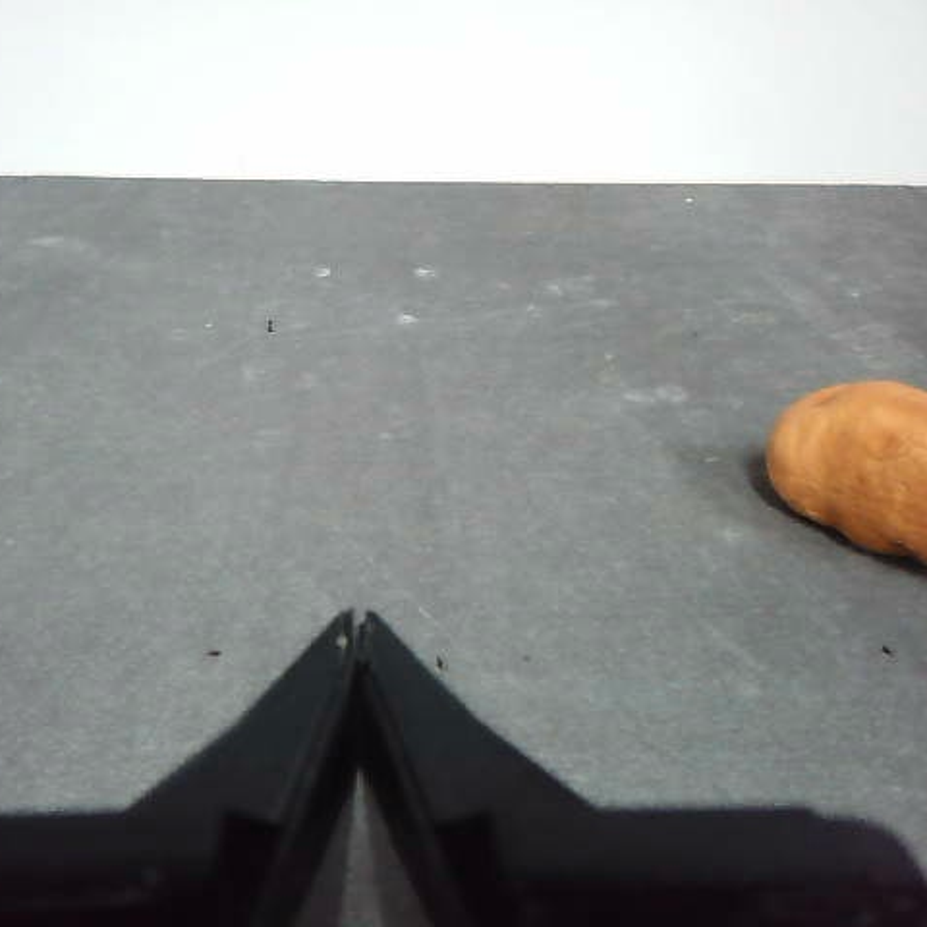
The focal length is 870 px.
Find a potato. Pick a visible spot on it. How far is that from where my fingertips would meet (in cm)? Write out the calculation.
Where the fingertips would meet: pixel (355, 641), depth ≈ 13.3 cm
Potato: pixel (870, 472), depth ≈ 30.7 cm
Forward = object depth − fingertip depth = 30.7 − 13.3 = 17.4 cm
Right of the fingertips ≈ 17.9 cm
Down from the fingertips ≈ -2.4 cm
Straight-line distance = √(forward² + right² + down²) = √(17.4² + 17.9² + (-2.4)²) = 25.1 cm
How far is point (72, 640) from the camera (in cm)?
28.1
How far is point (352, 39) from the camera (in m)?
0.67
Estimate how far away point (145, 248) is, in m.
0.58
